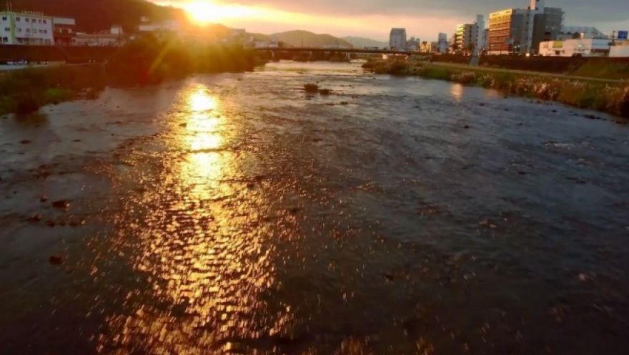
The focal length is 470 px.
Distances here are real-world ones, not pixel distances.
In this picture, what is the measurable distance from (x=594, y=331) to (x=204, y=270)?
21.5 ft

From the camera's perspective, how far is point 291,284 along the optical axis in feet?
27.5

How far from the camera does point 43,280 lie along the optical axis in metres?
8.34

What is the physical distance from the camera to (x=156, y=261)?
30.0 feet

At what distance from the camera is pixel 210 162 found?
55.2 feet

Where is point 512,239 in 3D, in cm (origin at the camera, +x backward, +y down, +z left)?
(-1045, 137, -438)

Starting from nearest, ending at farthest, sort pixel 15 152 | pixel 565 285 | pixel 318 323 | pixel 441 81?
pixel 318 323 < pixel 565 285 < pixel 15 152 < pixel 441 81

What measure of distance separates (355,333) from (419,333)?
3.17 feet

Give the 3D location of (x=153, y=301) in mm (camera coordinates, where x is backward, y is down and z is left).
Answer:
(-7750, 2039, 2651)

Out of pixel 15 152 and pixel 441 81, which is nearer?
pixel 15 152

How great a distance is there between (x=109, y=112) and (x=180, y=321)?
24331mm

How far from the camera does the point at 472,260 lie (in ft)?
30.9

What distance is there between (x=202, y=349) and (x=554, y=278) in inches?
253

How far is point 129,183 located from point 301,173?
5291 millimetres

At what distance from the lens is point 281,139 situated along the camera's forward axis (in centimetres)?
2105

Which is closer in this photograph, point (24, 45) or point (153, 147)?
point (153, 147)

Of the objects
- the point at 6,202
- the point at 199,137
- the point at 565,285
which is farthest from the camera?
the point at 199,137

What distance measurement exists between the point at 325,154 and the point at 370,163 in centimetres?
212

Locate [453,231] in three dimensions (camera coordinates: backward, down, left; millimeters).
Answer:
(-10758, 1232, -3173)

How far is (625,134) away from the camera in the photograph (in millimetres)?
24062

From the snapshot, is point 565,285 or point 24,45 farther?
point 24,45

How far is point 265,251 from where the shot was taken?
31.5 feet

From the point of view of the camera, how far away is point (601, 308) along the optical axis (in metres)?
7.84
